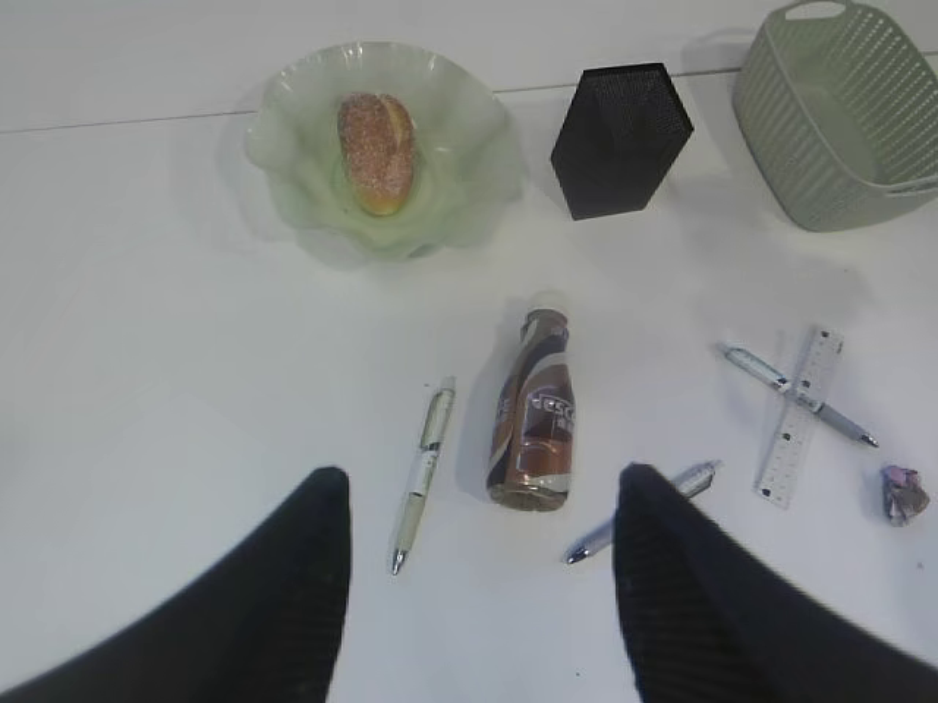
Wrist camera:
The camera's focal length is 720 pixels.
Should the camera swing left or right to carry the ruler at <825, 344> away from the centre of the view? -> left
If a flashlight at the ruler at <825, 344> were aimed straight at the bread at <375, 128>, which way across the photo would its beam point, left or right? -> left
